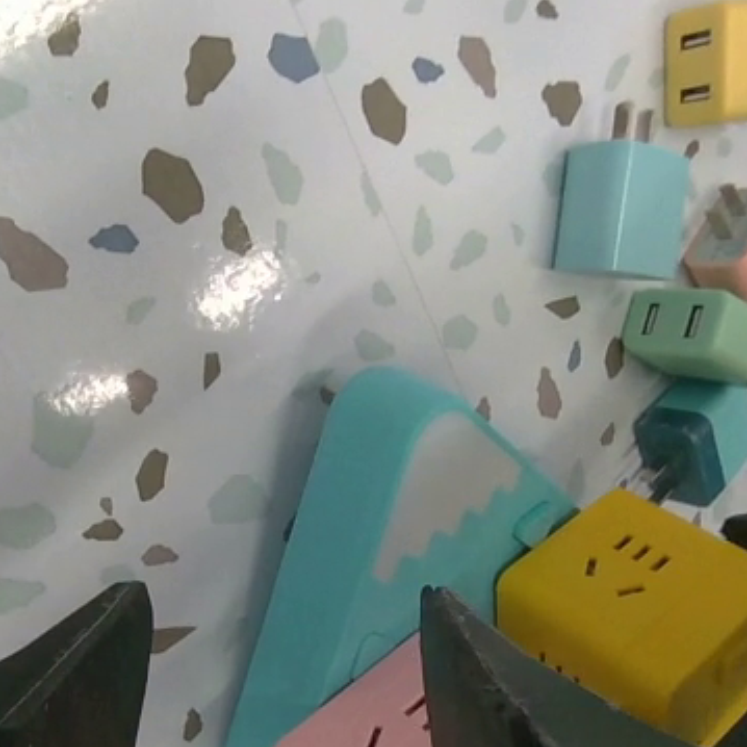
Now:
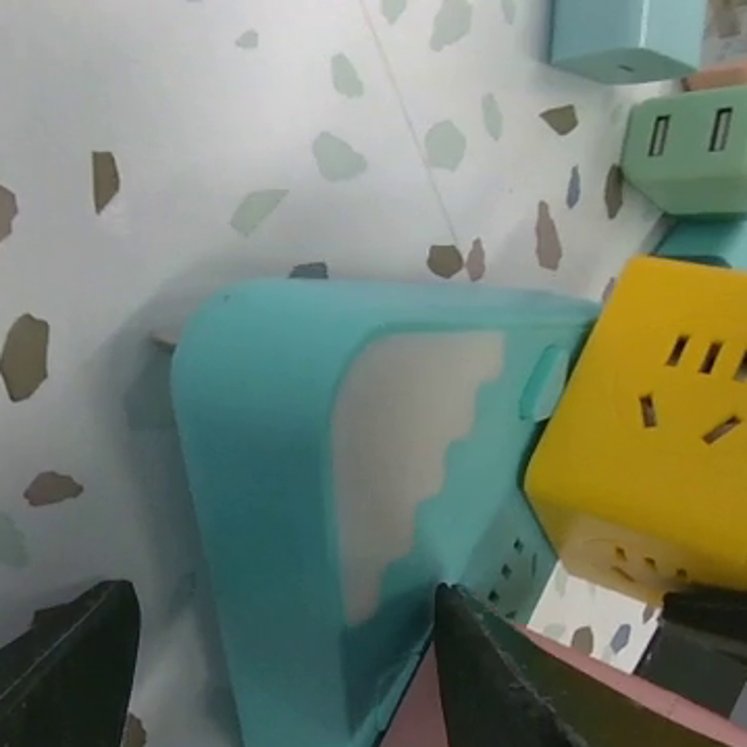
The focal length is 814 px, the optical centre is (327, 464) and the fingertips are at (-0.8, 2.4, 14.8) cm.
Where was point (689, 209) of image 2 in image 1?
[683, 373]
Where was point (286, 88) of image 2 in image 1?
[335, 307]
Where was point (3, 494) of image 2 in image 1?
[129, 556]
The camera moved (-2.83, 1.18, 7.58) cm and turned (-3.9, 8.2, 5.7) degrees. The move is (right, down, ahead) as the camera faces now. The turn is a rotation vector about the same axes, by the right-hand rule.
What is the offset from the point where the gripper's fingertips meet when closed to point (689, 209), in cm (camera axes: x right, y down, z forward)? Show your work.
Same point in image 1: (683, 373)
Lens distortion: small
Without the rotation = (683, 373) rotated by (3.9, -8.2, -5.7) degrees = (542, 294)
Parallax in x = 542 − 689 = -147 px
Pixels from centre = 542 − 327 = 215 px
Depth = (focal length × move right − pixels from centre × move ahead) / parallax = (814 × (-2.83) − 215 × 7.58) / (-147) = (-2303.62 − 1629.7) / (-147) = -3933.32 / (-147) = 26.8 cm
Right of the camera ≈ 12.0 cm
Down from the camera ≈ -8.5 cm
Offset = (right, down, depth) − fingertips = (12.0, -8.5, 26.8) − (-0.8, 2.4, 14.8) = (12.8, -10.9, 12.0) cm
Between the fingers? no
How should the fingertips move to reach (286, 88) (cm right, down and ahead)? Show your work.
Same point in image 1: (335, 307)
Lens distortion: small
Without the rotation = (335, 307) rotated by (3.9, -8.2, -5.7) degrees = (198, 253)
Parallax in y = 253 − 88 = 165 px
Pixels from centre = 253 − 464 = -211 px
Depth = (focal length × move down − pixels from centre × move ahead) / parallax = (814 × 1.18 − (-211) × 7.58) / 165 = (960.52 − (-1599.38)) / 165 = 2559.9 / 165 = 15.5 cm
Right of the camera = (x − centre x) × depth / focal length = (286 − 327) × 15.5 / 814 = -0.8 cm
Down from the camera = (y − centre y) × depth / focal length = (88 − 464) × 15.5 / 814 = -7.2 cm
Offset = (right, down, depth) − fingertips = (-0.8, -7.2, 15.5) − (-0.8, 2.4, 14.8) = (0.0, -9.6, 0.7) cm
Between the fingers? no
